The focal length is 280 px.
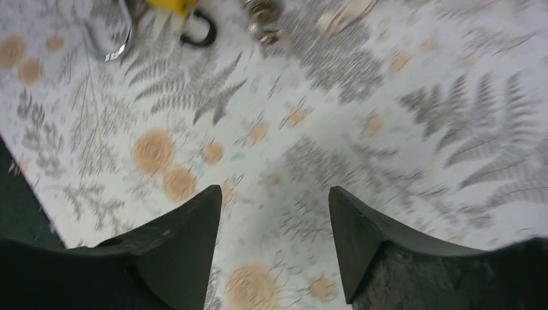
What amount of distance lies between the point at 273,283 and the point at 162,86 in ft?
0.656

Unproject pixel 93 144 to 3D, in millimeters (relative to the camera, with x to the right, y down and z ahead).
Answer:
(-173, -13, 262)

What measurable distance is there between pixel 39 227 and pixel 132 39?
0.199 meters

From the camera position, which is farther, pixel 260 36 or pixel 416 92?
pixel 260 36

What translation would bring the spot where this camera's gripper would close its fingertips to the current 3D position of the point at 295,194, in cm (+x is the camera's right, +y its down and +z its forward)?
(1.6, 1.1, 7.4)

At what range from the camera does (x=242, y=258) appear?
0.723 feet

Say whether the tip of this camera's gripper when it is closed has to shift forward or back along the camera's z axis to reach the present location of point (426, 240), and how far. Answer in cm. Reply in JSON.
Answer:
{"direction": "back", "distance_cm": 7.1}

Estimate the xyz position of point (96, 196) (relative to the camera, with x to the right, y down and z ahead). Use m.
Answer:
(-0.163, 0.035, 0.251)

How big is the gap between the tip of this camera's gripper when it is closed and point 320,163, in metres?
0.084

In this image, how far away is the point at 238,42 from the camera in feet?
0.843

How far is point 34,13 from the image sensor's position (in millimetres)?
305

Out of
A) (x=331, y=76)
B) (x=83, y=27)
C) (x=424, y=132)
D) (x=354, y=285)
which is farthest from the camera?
(x=83, y=27)

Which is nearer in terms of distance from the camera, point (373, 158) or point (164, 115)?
point (373, 158)

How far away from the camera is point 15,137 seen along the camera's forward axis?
0.278 metres

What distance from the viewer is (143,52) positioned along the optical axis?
27.2cm

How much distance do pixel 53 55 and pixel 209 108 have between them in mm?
189

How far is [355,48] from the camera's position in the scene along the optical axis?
23.8 centimetres

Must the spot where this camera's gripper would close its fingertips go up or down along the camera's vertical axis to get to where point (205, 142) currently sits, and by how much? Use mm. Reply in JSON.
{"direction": "up", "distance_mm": 32}

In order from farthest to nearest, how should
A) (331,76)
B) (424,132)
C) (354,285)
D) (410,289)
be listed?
(331,76) → (424,132) → (354,285) → (410,289)

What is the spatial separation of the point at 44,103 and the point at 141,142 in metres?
0.122

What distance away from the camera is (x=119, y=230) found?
0.242 m

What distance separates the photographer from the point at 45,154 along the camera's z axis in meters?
0.269

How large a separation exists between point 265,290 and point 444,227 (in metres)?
0.141

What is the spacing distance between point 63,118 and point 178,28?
14.5 cm

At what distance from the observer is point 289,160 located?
0.751ft

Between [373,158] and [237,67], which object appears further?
[237,67]

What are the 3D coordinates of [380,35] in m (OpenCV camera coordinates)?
(0.089, -0.104, 0.236)
